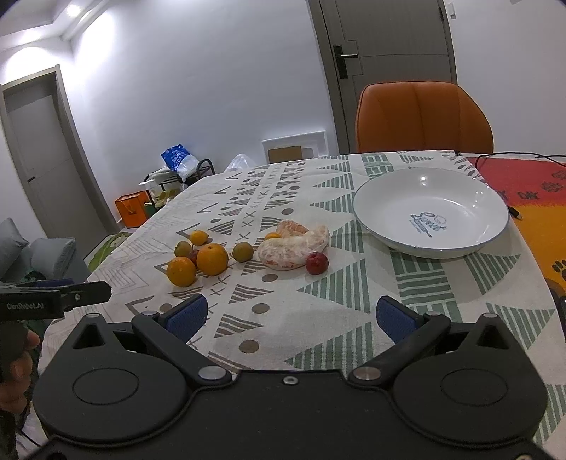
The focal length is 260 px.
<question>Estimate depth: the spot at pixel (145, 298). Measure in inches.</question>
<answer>12.3</answer>
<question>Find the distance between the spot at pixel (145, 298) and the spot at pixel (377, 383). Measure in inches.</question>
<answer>13.4</answer>
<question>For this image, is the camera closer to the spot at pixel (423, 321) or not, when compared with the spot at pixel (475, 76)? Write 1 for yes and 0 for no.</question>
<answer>1</answer>
